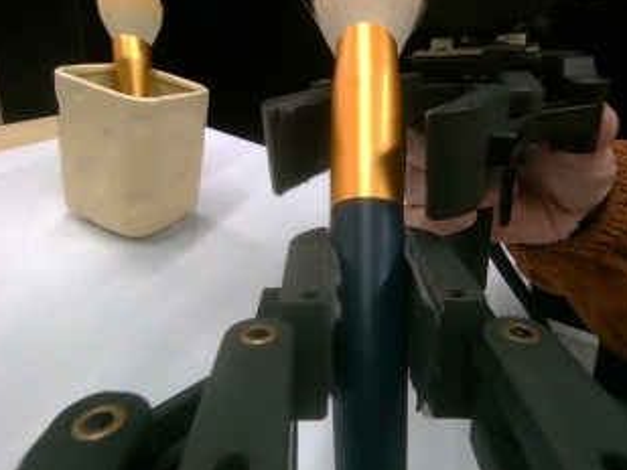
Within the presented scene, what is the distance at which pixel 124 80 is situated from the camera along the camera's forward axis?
326 millimetres

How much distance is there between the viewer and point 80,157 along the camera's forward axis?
0.30 m

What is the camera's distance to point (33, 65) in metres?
1.15

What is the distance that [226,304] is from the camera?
288mm

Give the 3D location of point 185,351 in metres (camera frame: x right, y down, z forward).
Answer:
(-0.072, 0.066, 0.247)

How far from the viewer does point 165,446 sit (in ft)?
0.20

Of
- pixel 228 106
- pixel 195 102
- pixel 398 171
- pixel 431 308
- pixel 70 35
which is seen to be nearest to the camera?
pixel 431 308

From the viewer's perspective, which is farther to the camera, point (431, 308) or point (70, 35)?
point (70, 35)

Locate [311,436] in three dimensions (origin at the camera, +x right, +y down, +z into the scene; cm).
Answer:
(-0.1, 10.0, 21.6)

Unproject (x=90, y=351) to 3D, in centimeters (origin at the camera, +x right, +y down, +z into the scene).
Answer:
(-11.8, 6.2, 23.4)

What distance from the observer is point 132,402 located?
57 millimetres

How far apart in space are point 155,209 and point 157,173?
29 mm

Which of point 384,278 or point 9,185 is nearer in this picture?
point 384,278

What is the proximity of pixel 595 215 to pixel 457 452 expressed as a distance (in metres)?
0.14

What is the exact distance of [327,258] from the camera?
0.270 ft

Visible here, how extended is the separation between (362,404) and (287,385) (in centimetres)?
2.6

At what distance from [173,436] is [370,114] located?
68mm

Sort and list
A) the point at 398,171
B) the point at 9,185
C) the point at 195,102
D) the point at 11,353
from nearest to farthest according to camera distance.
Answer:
the point at 398,171 < the point at 11,353 < the point at 195,102 < the point at 9,185

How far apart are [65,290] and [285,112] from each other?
0.745ft

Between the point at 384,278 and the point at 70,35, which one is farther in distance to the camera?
the point at 70,35

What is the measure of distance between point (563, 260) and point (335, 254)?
0.22m

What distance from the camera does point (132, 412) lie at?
0.183ft

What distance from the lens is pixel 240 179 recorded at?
463 mm
